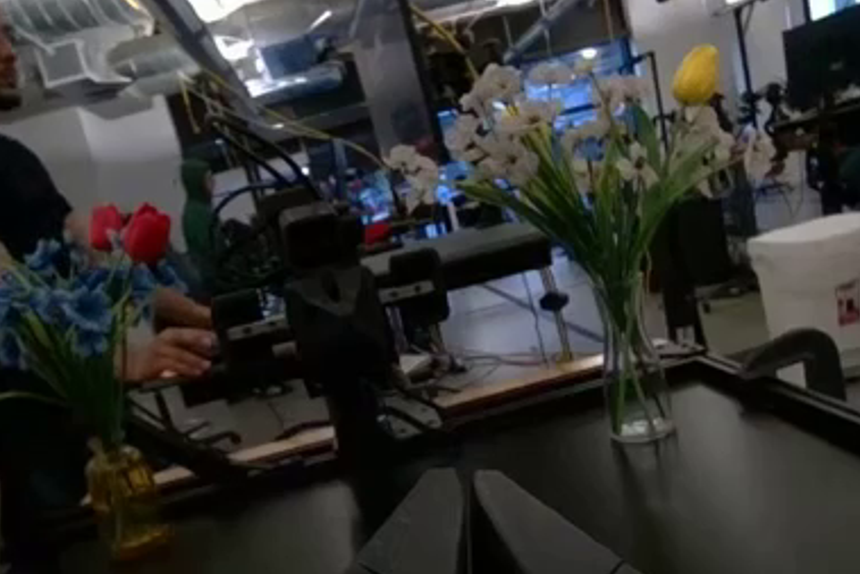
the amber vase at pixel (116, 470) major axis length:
0.1 meters.
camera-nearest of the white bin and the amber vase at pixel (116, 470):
The amber vase.
